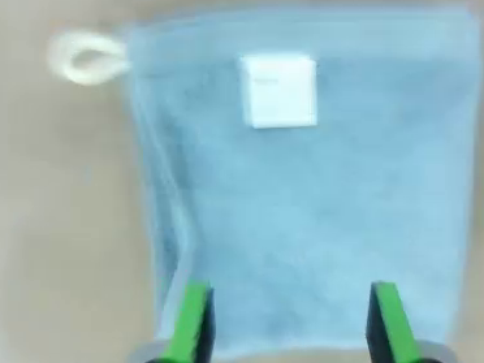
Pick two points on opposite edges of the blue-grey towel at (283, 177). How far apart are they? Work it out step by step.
Real size ~ 17.0 cm
Opposite edges: (145, 188), (473, 163)
Size in the image = sqrt((473 - 145)**2 + (188 - 163)**2) = 329 px
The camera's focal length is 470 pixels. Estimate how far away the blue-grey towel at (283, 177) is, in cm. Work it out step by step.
Depth = focal length * real size / size in the image = 470 * 17.0 / 329 = 24.3 cm
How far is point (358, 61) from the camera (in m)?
0.215
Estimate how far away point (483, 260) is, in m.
0.256
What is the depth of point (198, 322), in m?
0.124
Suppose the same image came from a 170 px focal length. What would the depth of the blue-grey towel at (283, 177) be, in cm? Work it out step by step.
Depth = focal length * real size / size in the image = 170 * 17.0 / 329 = 8.8 cm
